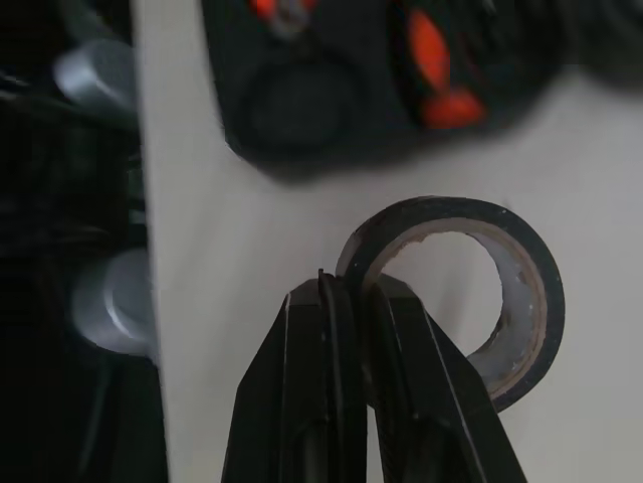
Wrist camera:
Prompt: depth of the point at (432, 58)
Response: 161 millimetres

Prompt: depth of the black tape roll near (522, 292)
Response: 92 millimetres

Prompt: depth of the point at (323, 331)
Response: 70 millimetres

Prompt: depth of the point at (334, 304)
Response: 74 millimetres

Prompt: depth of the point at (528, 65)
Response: 156 millimetres

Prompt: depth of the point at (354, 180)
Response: 182 millimetres

